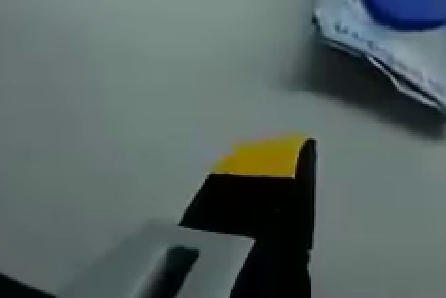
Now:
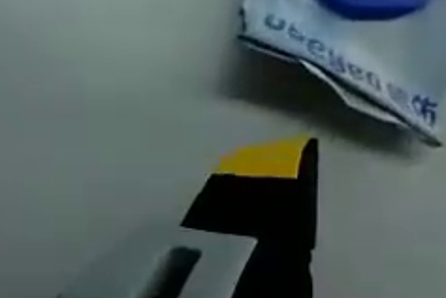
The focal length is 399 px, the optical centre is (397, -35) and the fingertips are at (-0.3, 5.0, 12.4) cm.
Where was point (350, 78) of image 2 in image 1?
[402, 72]
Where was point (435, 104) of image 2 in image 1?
out of view
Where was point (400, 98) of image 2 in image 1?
[439, 90]
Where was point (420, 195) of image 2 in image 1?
out of view
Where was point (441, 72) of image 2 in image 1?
out of view
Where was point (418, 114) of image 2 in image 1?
out of view
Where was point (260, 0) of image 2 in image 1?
[328, 12]
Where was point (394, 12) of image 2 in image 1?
[430, 24]
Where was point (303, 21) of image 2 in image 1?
[362, 29]
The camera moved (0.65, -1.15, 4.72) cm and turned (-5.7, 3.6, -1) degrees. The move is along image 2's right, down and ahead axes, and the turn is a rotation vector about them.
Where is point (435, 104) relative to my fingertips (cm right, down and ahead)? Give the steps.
Same point in image 1: out of view, so can't triangulate
Estimated depth ≈ 17.8 cm
Right of the camera ≈ 1.8 cm
Down from the camera ≈ 6.5 cm
From the fingertips = (right, down, depth) - fingertips = (1.8, 6.5, 17.8) - (-0.3, 5.0, 12.4) = (2.1, 1.5, 5.4) cm
Is that point where the fingertips would close? no
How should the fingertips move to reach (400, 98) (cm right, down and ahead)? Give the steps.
Same point in image 1: (439, 90)
Lens distortion: small
With the camera's turn undone = (439, 90) rotated by (5.7, -3.6, 1) degrees = (411, 48)
Disparity in y = 48 - 98 = -50 px
Pixels from centre = 48 - (-35) = 83 px
Depth = (focal length * move down - pixels from centre * move ahead) / disparity = (399 * (-1.15) - 83 * 4.72) / (-50) = (-458.85 - 391.76) / (-50) = -850.61 / (-50) = 17.0 cm
Right of the camera ≈ 0.1 cm
Down from the camera ≈ 5.9 cm
From the fingertips = (right, down, depth) - fingertips = (0.1, 5.9, 17.0) - (-0.3, 5.0, 12.4) = (0.4, 0.9, 4.6) cm
Is that point where the fingertips would close? no
